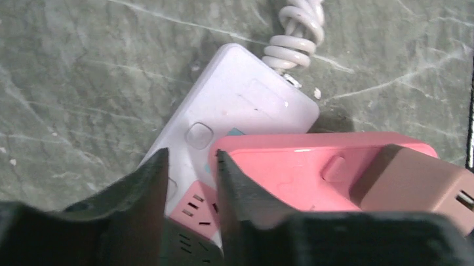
Query: tool tip to the plug at (408, 182), distance please
Use mm. Roughly is fine.
Result: Approximately 107 mm.
